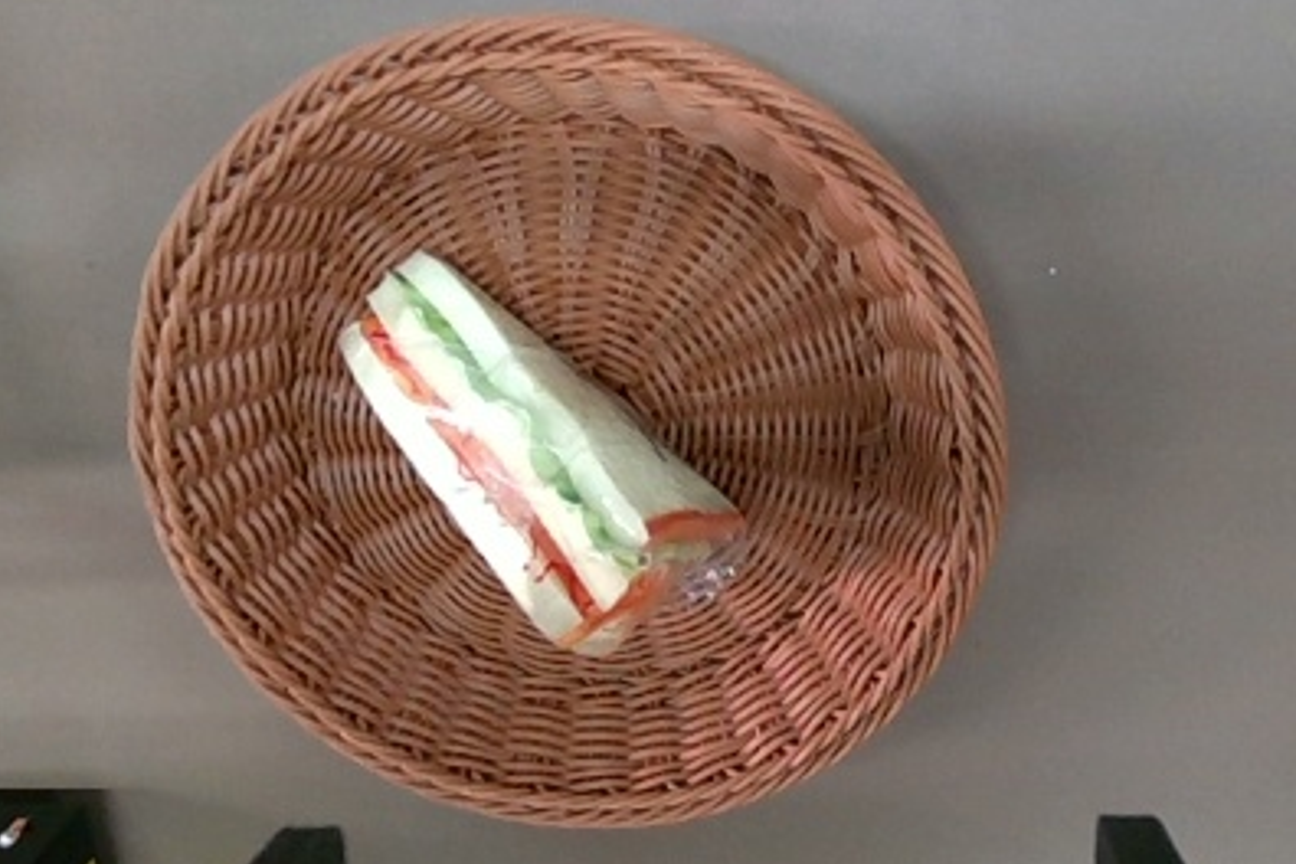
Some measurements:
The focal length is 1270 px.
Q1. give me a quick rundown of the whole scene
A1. A round reddish-brown wicker basket sits on a plain grey surface, with a single sandwich in clear wrap lying inside it. Two dark gripper tips show along the bottom edge, and part of a black object is in the bottom left corner.

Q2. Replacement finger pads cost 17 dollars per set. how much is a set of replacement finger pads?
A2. 17 dollars

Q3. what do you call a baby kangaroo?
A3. a joey

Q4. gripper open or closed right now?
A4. The gripper is open, with its two dark tips well apart at the bottom edge.

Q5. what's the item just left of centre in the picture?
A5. a wrapped sandwich

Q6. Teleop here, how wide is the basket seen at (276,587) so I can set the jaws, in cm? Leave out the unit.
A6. 29.3

